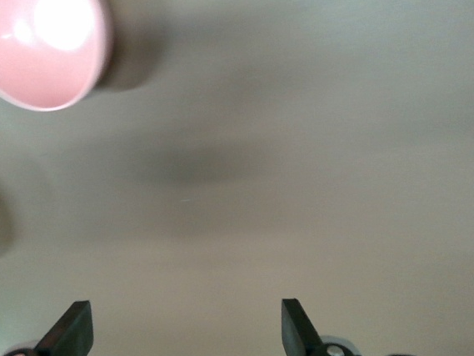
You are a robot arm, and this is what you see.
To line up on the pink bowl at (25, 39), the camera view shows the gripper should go up.
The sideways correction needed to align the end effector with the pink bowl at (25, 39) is 16 centimeters left.
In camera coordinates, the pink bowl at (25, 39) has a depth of 30 centimeters.
